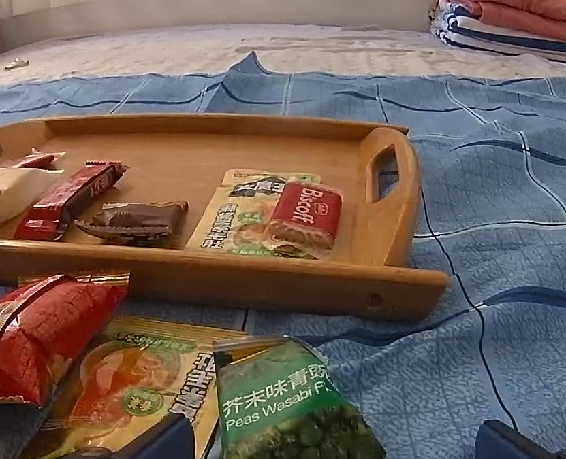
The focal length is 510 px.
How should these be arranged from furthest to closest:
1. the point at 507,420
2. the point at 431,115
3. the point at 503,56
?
the point at 503,56 > the point at 431,115 > the point at 507,420

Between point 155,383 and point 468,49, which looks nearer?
point 155,383

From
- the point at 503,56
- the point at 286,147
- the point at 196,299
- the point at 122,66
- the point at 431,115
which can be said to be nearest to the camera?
the point at 196,299

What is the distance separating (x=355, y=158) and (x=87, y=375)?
27.4 centimetres

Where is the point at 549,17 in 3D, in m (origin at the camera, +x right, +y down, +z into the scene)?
(0.670, -0.586, 1.123)

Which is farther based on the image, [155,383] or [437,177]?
[437,177]

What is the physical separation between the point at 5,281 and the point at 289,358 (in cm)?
16.9

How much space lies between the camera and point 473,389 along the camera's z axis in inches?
6.93

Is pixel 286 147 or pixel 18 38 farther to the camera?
pixel 18 38

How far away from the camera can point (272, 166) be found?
375 millimetres

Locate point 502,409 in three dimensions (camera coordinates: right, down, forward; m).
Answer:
(0.080, 0.065, 0.166)

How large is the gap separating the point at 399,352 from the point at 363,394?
26mm

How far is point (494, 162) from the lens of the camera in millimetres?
368

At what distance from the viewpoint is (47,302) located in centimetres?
18.3

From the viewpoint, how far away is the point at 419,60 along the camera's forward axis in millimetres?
943

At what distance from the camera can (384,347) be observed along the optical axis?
0.204m

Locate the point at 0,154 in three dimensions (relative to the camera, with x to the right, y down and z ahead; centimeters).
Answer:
(-25.3, -7.5, 40.2)

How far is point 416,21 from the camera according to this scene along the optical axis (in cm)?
154.6

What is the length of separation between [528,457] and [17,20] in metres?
2.034

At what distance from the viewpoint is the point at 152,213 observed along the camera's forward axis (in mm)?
273

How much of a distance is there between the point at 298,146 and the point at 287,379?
279 millimetres

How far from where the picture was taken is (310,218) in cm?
27.6

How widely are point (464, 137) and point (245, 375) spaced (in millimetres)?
379
